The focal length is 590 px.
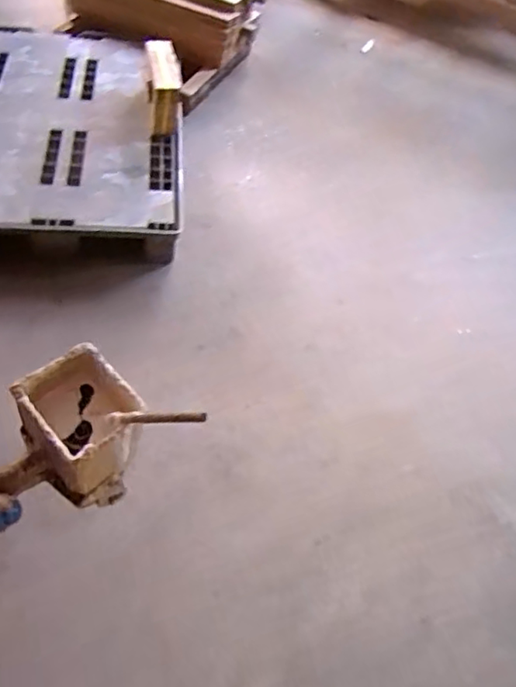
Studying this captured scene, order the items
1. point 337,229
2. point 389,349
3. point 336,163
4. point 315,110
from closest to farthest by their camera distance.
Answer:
point 389,349 < point 337,229 < point 336,163 < point 315,110

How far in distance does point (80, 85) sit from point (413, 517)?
2.180m

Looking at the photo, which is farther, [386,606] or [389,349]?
[389,349]

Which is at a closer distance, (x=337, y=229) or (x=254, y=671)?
(x=254, y=671)

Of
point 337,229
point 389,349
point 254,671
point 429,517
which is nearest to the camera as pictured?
point 254,671

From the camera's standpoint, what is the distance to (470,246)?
2.179m

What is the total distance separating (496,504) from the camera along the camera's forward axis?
1607 mm

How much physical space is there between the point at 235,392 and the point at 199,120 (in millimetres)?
1484

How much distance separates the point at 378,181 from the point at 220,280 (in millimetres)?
853

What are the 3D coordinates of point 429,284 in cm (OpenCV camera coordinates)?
(57.7, -21.0, 204.3)

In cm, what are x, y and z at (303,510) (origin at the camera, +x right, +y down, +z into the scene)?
(10.9, 40.5, 154.7)

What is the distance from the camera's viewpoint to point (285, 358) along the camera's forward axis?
1.808 meters

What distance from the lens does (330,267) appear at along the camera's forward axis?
6.679 ft

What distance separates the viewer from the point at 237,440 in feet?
5.285

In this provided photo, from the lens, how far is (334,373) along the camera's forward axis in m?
1.794

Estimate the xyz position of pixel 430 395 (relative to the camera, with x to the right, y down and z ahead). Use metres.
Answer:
(0.482, 0.135, 1.750)

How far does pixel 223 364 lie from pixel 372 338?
0.470 meters

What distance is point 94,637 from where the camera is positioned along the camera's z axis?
4.513 ft

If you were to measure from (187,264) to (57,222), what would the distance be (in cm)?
45.7

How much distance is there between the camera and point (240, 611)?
1.437 meters

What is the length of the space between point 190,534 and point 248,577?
0.549 ft

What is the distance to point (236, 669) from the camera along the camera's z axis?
4.503 ft
